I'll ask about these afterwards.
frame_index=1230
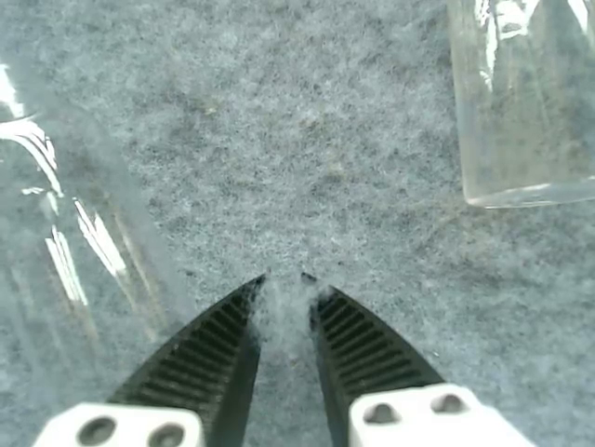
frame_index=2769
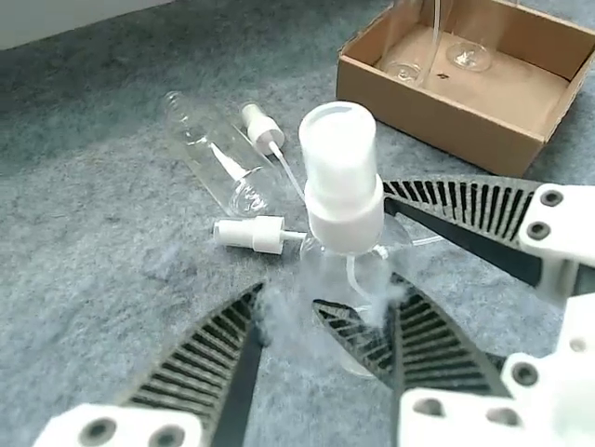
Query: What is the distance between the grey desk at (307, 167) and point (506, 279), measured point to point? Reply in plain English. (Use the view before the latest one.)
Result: I get 2.8 inches.
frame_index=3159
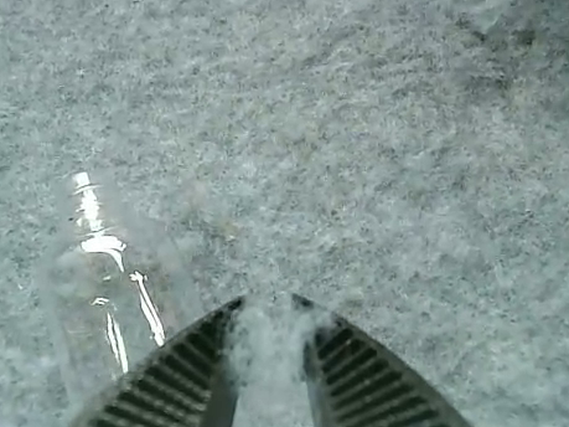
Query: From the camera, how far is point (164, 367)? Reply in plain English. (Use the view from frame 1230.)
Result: Approximately 3.6 inches.
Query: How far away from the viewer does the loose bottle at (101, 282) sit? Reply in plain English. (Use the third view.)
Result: 7.4 inches.
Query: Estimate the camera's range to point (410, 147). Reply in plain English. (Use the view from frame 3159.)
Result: Around 7.7 inches.
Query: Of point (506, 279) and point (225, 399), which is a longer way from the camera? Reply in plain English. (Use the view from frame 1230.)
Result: Point (506, 279) sits farther back.
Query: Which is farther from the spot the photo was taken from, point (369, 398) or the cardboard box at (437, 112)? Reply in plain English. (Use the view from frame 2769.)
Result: The cardboard box at (437, 112) lies farther out.
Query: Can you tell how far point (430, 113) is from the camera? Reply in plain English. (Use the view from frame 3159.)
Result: The depth is 7.8 inches.
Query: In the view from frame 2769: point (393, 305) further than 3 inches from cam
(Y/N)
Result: Y
